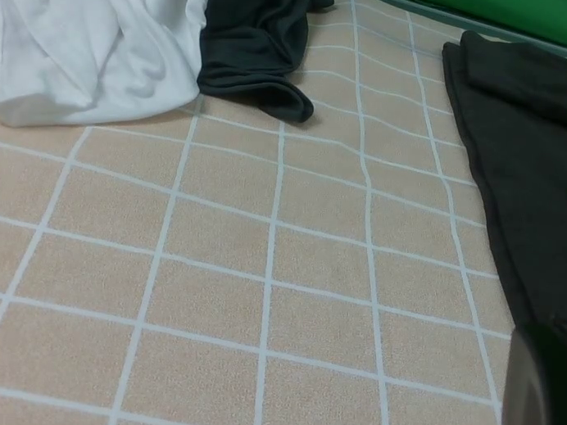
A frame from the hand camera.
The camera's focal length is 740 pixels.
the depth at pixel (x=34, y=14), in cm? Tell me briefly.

I'd say 39.5 centimeters.

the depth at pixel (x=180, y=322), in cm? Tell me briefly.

I'd say 28.8 centimeters.

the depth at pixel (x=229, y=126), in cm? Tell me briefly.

I'd say 40.1 centimeters.

